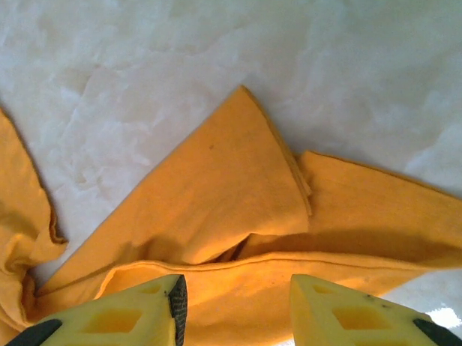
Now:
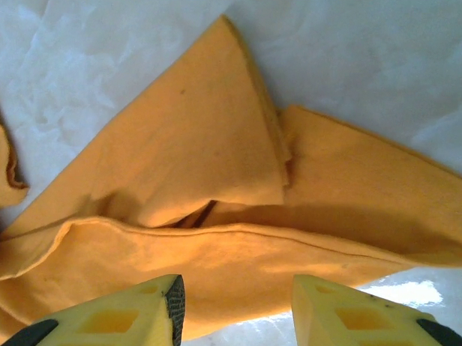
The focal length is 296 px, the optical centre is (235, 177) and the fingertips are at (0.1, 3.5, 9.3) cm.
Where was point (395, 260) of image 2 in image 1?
[408, 268]
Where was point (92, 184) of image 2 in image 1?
[132, 233]
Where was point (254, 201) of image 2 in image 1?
[285, 231]
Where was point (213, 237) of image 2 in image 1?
[250, 267]
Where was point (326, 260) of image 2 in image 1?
[351, 275]
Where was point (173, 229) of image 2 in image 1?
[214, 264]
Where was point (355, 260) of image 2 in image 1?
[375, 273]
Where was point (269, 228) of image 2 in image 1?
[298, 254]
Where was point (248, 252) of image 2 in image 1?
[281, 277]
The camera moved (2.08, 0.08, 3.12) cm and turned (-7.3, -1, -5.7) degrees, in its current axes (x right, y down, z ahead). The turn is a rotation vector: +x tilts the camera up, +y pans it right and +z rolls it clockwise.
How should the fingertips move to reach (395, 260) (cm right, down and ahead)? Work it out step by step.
In image 1: (408, 268)
Lens distortion: small
Without the rotation = (408, 268) rotated by (7.3, 1, 5.7) degrees = (401, 245)
Disparity in y = 245 - 260 = -15 px
Pixels from centre = 245 - 177 = 68 px
Depth = (focal length × move down - pixels from centre × move ahead) / disparity = (296 × 0.08 - 68 × 3.12) / (-15) = (23.68 - 212.16) / (-15) = -188.48 / (-15) = 12.6 cm
Right of the camera = (x - centre x) × depth / focal length = (395 - 235) × 12.6 / 296 = 6.8 cm
Down from the camera = (y - centre y) × depth / focal length = (260 - 177) × 12.6 / 296 = 3.5 cm
From the fingertips = (right, down, depth) - fingertips = (6.8, 3.5, 12.6) - (0.1, 3.5, 9.3) = (6.7, 0.0, 3.3) cm
Between the fingers? no
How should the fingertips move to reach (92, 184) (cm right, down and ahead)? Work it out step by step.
In image 1: (132, 233)
Lens distortion: small
Without the rotation = (132, 233) rotated by (7.3, 1, 5.7) degrees = (136, 185)
Disparity in x = 136 - 92 = 44 px
Pixels from centre = 136 - 235 = -99 px
Depth = (focal length × move right - pixels from centre × move ahead) / disparity = (296 × 2.08 - (-99) × 3.12) / 44 = (615.68 - (-308.88)) / 44 = 924.56 / 44 = 21.0 cm
Right of the camera = (x - centre x) × depth / focal length = (92 - 235) × 21.0 / 296 = -10.1 cm
Down from the camera = (y - centre y) × depth / focal length = (184 - 177) × 21.0 / 296 = 0.5 cm
From the fingertips = (right, down, depth) - fingertips = (-10.1, 0.5, 21.0) - (0.1, 3.5, 9.3) = (-10.2, -3.0, 11.7) cm
Between the fingers? no
